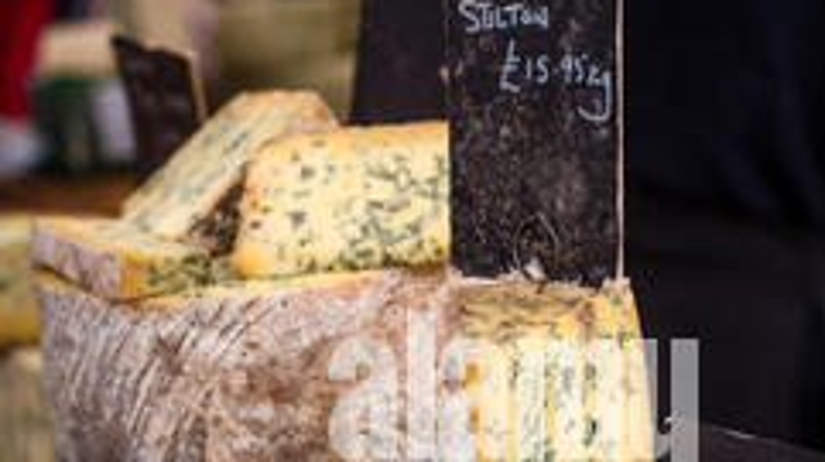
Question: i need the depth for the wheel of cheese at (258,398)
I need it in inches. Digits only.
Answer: 48.0

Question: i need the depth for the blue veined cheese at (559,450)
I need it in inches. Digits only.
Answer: 45.6

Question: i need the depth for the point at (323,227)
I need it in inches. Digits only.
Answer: 48.4

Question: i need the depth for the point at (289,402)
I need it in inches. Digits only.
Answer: 48.2

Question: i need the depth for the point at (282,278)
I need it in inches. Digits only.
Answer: 48.2

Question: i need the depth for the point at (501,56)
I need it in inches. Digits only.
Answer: 45.5

